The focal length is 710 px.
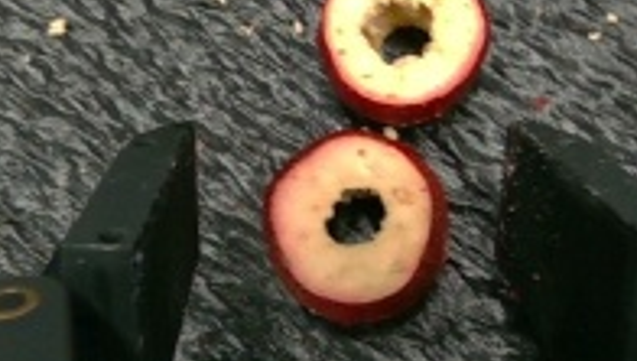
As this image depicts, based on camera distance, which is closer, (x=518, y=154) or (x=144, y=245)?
(x=144, y=245)

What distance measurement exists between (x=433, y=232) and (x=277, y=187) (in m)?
0.026

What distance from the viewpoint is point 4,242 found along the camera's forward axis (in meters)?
0.133

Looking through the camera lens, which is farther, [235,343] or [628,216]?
[235,343]

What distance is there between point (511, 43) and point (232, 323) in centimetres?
7.2

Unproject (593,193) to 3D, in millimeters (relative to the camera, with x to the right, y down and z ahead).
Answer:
(30, 1, 79)

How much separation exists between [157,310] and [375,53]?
6.1 cm

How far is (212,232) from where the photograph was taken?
13.4 cm

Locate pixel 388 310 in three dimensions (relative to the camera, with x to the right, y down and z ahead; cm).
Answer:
(1.1, 2.0, 11.2)

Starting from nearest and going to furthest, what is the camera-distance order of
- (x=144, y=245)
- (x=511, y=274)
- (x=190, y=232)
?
(x=144, y=245), (x=190, y=232), (x=511, y=274)

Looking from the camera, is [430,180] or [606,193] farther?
[430,180]

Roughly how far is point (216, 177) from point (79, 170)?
2.7cm

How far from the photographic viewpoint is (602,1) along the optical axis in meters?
0.128

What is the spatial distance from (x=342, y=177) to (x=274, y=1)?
0.145 feet

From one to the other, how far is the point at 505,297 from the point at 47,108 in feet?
0.308

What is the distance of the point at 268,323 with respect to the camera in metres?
0.129

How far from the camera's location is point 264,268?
13.1 cm

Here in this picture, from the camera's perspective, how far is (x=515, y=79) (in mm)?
130

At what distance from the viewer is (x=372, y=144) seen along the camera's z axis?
0.114m

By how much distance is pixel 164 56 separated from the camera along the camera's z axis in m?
0.139

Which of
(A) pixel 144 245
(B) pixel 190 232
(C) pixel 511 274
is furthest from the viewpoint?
(C) pixel 511 274

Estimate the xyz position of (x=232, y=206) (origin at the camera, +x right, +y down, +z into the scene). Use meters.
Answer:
(-0.016, 0.005, 0.134)

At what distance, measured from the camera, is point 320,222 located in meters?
0.113
